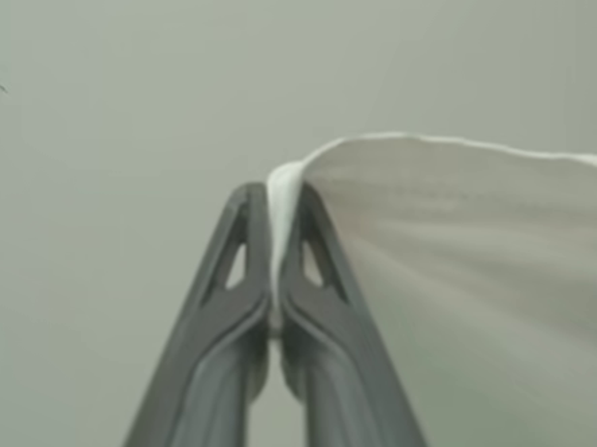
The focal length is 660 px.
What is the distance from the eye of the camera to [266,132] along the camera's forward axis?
0.58m

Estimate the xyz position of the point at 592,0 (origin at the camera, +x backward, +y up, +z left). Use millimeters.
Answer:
(-583, 198, -259)

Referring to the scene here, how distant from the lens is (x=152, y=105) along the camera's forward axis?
0.58m

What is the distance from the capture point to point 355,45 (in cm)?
58.1

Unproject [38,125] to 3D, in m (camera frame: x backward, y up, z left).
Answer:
(-0.566, 0.088, 0.233)

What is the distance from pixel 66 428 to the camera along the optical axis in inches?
22.15

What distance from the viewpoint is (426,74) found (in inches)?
23.08

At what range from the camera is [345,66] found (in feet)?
1.91

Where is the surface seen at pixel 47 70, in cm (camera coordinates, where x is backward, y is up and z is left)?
(-56.5, 13.8, 22.6)

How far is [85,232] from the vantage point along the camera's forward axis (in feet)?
1.87

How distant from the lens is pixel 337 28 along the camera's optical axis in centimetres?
57.8

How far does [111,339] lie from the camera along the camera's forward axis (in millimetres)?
575
